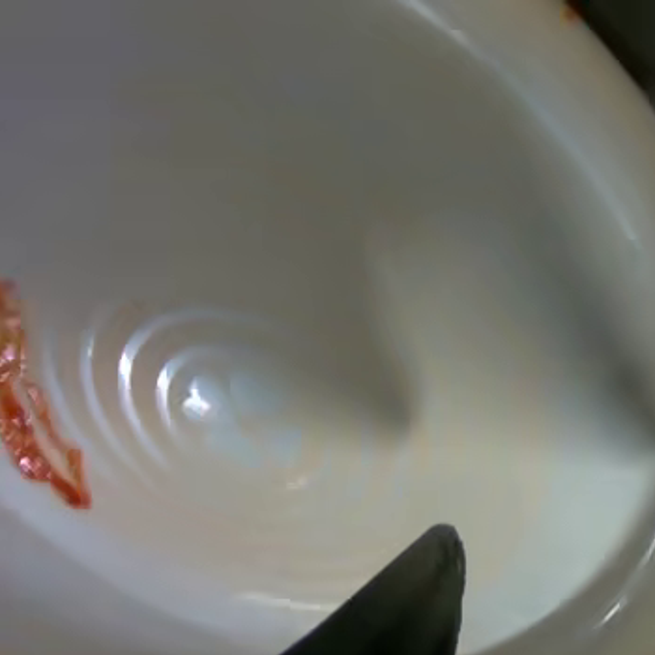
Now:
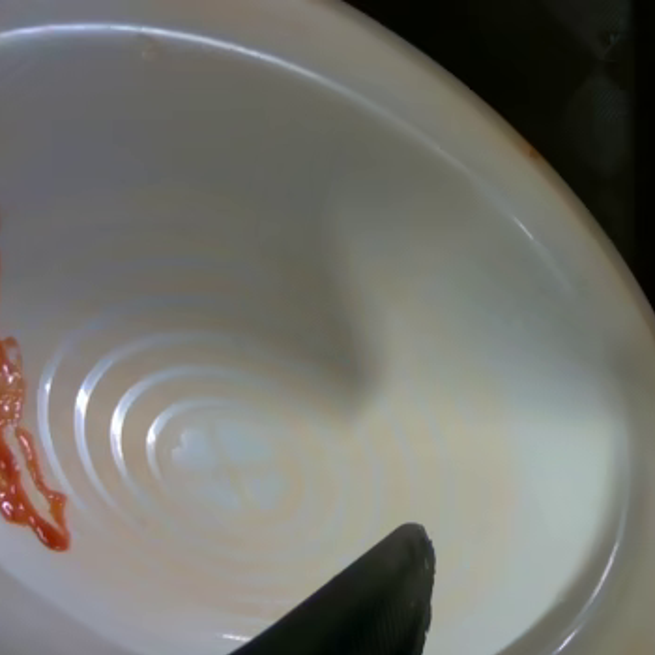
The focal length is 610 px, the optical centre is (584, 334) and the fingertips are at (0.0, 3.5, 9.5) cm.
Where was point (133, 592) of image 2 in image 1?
[158, 547]
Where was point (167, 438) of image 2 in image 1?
[177, 390]
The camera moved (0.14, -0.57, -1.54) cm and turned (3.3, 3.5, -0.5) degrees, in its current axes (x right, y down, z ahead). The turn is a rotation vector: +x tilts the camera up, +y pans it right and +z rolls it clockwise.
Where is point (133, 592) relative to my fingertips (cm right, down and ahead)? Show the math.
In image 1: (158, 547)
Lens distortion: small
Corrected for the turn = (158, 547) rotated by (-3.3, -3.5, 0.5) degrees = (87, 594)
Shift in x = 87 - 133 = -46 px
Pixels from centre = 87 - 584 = -497 px
Depth = (focal length * move right - pixels from centre * move ahead) / shift = (610 * 0.14 - (-497) * (-1.54)) / (-46) = (85.4 - 765.38) / (-46) = -679.98 / (-46) = 14.8 cm
Right of the camera ~ -11.1 cm
Down from the camera ~ 6.4 cm
From the fingertips = (right, down, depth) - fingertips = (-11.1, 6.4, 14.8) - (0.0, 3.5, 9.5) = (-11.1, 2.9, 5.3) cm
Is that point where the fingertips would close? no
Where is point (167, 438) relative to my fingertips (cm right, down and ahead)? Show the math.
In image 1: (177, 390)
Lens distortion: small
Corrected for the turn = (177, 390) rotated by (-3.3, -3.5, 0.5) degrees = (117, 425)
Shift in x = 117 - 167 = -50 px
Pixels from centre = 117 - 584 = -467 px
Depth = (focal length * move right - pixels from centre * move ahead) / shift = (610 * 0.14 - (-467) * (-1.54)) / (-50) = (85.4 - 719.18) / (-50) = -633.78 / (-50) = 12.7 cm
Right of the camera = (x - centre x) * depth / focal length = (167 - 584) * 12.7 / 610 = -8.7 cm
Down from the camera = (y - centre y) * depth / focal length = (438 - 334) * 12.7 / 610 = 2.2 cm
From the fingertips = (right, down, depth) - fingertips = (-8.7, 2.2, 12.7) - (0.0, 3.5, 9.5) = (-8.7, -1.3, 3.2) cm
Is that point where the fingertips would close? no
